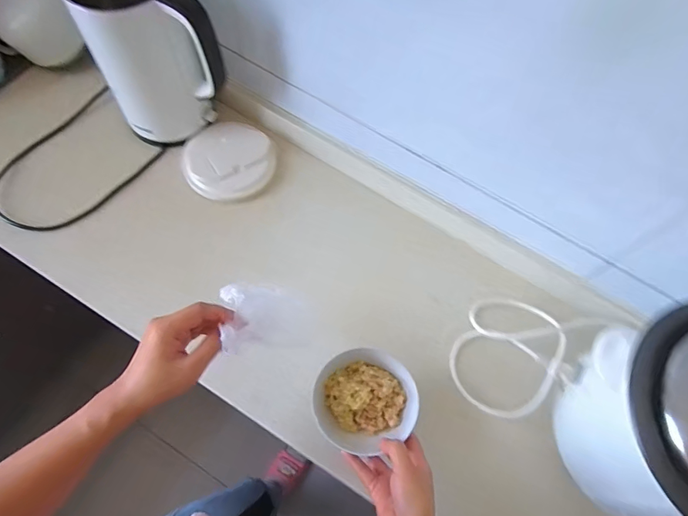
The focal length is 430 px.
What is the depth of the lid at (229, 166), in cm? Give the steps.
Edge pixels: (180, 162), (277, 162)
Physical size: about 15.7 cm
Size in the image = 277 - 180 = 97 px
Depth = focal length * physical size / size in the image = 430 * 15.7 / 97 = 69.6 cm
